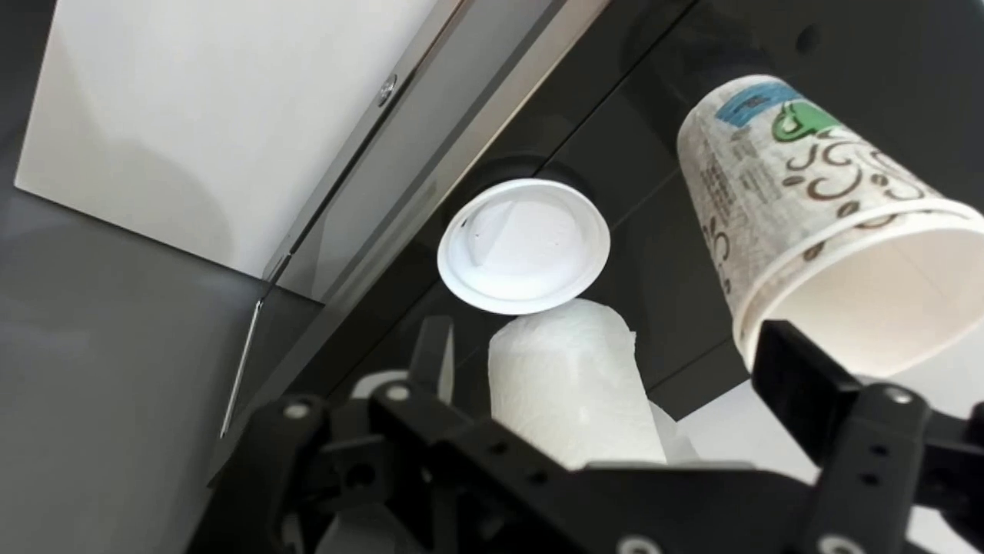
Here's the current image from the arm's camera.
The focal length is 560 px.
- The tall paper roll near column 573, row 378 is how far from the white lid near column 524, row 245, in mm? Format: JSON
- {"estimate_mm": 81}
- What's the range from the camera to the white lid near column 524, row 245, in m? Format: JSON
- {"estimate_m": 0.32}
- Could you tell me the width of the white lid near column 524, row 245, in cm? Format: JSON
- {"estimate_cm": 9}
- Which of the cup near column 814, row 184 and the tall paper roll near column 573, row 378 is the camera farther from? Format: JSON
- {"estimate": "tall paper roll"}
